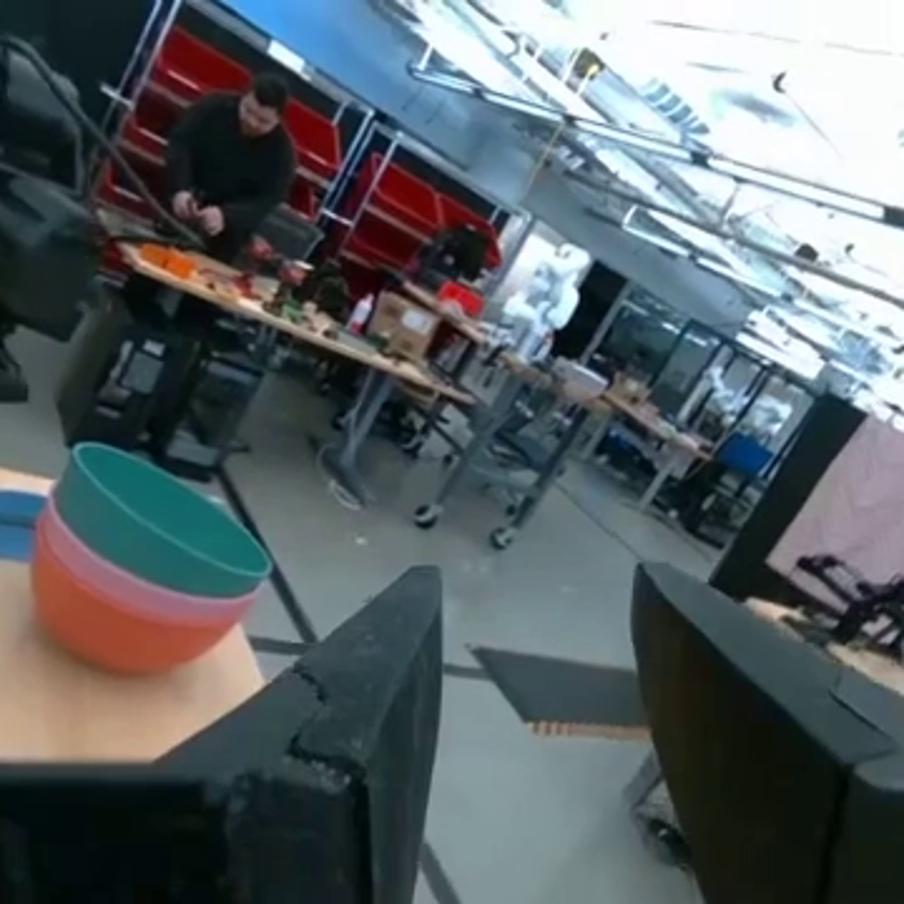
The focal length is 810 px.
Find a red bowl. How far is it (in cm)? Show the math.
Pixel: (131, 641)
Opposite edges: (33, 588), (212, 645)
Span in pixels = √((212 - 33)² + (645 - 588)²) = 188 px
Physical span ≈ 11.2 cm
Depth = focal length × physical span / span in pixels = 810 × 11.2 / 188 = 48.3 cm
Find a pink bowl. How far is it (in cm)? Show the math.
Pixel: (131, 591)
Opposite edges: (37, 529), (225, 617)
Span in pixels = √((225 - 37)² + (617 - 529)²) = 208 px
Physical span ≈ 12.2 cm
Depth = focal length × physical span / span in pixels = 810 × 12.2 / 208 = 47.5 cm
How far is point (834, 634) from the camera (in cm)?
260.6
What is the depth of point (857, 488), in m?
4.58
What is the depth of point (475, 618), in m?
3.41
